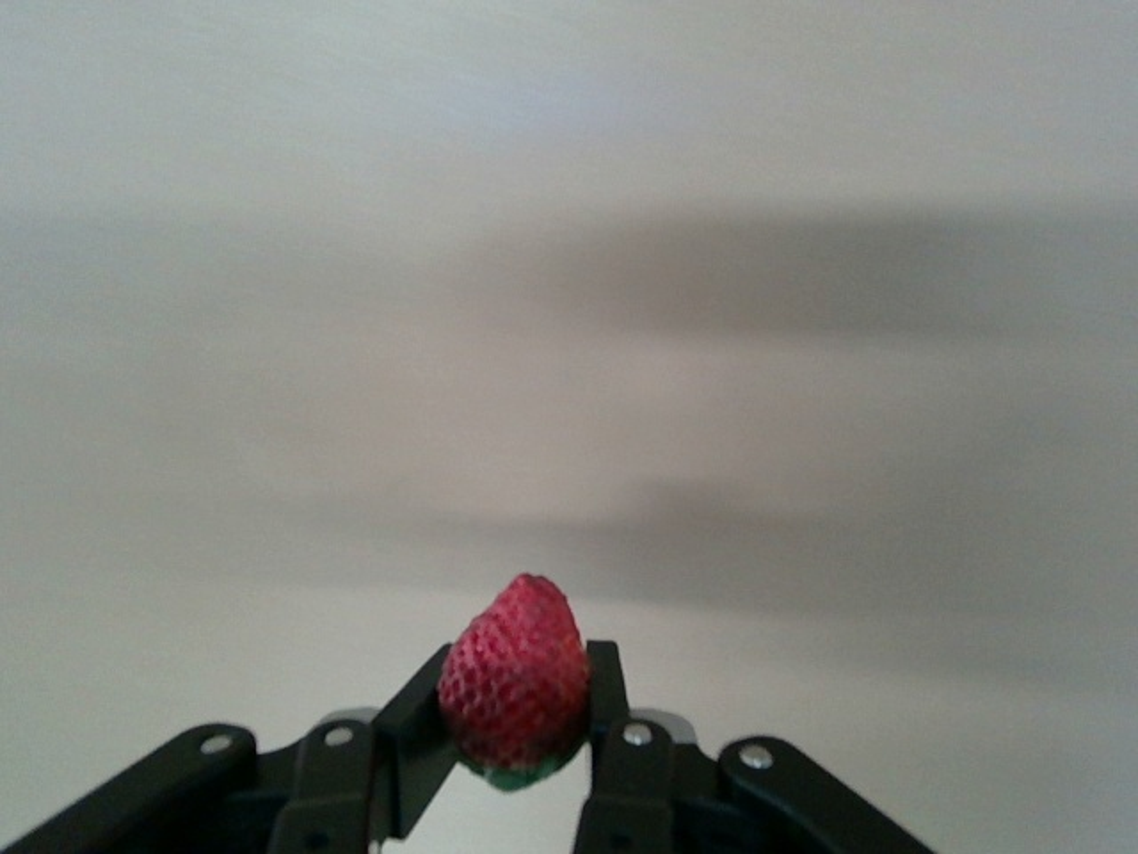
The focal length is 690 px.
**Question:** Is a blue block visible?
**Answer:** No

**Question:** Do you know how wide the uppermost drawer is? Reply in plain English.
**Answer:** I can't tell, because I don't see any uppermost drawer.

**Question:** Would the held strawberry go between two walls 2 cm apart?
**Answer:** No

